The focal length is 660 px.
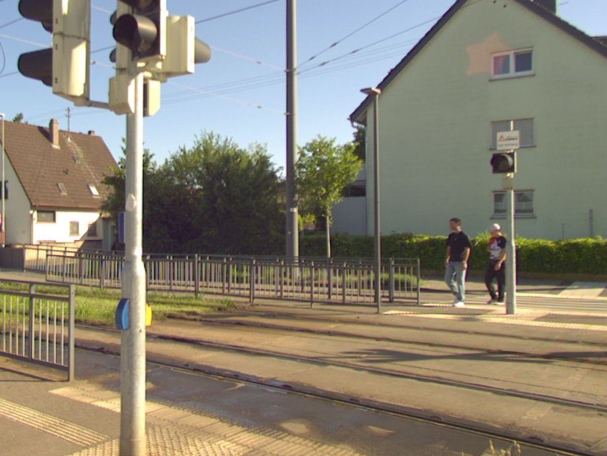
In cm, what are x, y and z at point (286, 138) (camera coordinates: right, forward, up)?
(-65, 2350, 304)

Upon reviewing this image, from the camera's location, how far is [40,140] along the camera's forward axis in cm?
4782

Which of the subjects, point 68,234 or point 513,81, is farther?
point 68,234

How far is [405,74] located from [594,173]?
8259 mm

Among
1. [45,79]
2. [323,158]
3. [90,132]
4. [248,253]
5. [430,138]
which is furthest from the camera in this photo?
[90,132]

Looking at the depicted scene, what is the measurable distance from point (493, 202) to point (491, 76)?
503 cm

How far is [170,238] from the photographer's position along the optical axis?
102 ft

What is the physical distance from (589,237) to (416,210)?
251 inches

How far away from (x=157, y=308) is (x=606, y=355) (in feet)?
24.3

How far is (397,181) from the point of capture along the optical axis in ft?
100

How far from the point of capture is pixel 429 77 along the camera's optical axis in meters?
30.0

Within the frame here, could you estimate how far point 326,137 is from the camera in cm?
2238

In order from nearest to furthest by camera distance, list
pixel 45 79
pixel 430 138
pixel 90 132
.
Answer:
1. pixel 45 79
2. pixel 430 138
3. pixel 90 132

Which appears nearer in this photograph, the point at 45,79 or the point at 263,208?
the point at 45,79

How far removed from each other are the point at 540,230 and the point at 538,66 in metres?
6.26

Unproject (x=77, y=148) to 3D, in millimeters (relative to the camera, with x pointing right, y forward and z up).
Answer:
(-18196, 50929, 6257)

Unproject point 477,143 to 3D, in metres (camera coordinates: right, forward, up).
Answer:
(6.93, 29.20, 3.40)

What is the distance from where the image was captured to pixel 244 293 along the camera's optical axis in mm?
17226

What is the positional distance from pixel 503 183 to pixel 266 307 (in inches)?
696

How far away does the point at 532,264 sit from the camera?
2308 cm

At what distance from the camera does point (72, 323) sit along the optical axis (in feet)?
34.8

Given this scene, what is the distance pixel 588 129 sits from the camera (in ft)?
90.7

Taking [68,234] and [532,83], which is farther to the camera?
[68,234]
